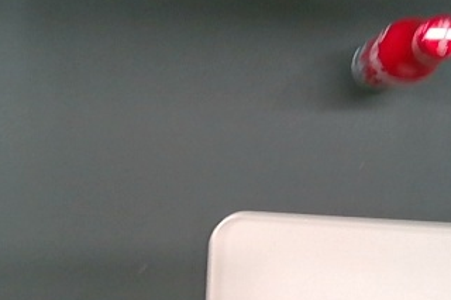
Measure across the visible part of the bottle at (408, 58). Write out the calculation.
Real size ≈ 4.9 cm
Edge pixels: (402, 18), (412, 81)
Size in the image = √((412 - 402)² + (81 - 18)²) = 64 px
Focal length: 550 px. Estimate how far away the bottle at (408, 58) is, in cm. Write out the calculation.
Depth = focal length · real size / size in the image = 550 · 4.9 / 64 = 42.1 cm
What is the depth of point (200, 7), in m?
0.538
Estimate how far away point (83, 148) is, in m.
0.558
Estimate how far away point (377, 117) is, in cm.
55.3
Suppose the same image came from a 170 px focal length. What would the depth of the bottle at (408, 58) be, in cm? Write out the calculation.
Depth = focal length · real size / size in the image = 170 · 4.9 / 64 = 13.0 cm
